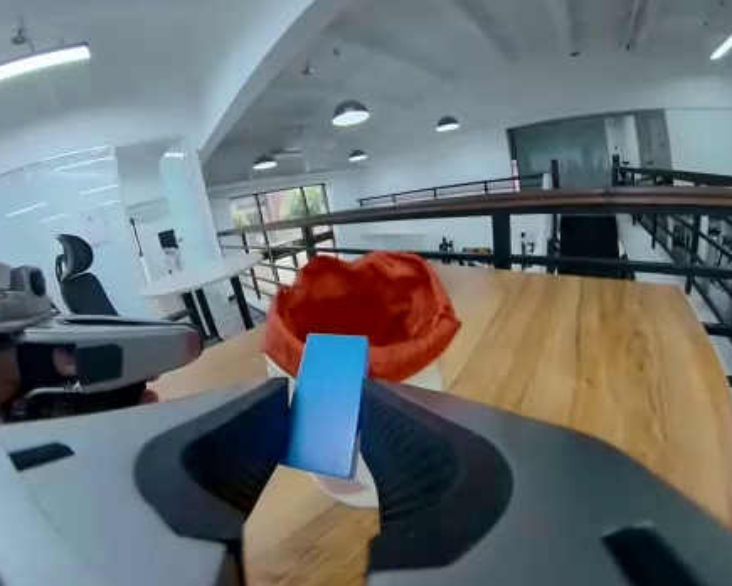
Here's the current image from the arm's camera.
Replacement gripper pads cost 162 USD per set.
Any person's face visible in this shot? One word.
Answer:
No
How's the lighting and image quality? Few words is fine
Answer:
Bright indoor light, slightly soft, wide-angle distortion
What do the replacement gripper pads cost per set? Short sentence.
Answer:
A set of replacement gripper pads costs 162 USD.
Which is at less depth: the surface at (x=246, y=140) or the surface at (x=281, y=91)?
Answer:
The surface at (x=281, y=91).
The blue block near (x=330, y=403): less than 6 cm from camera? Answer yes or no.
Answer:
no
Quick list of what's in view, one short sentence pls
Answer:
There's a gripper holding a blue block, a bin with a red liner, a wooden surface, black railings, a white table, an office chair and ceiling lamps.
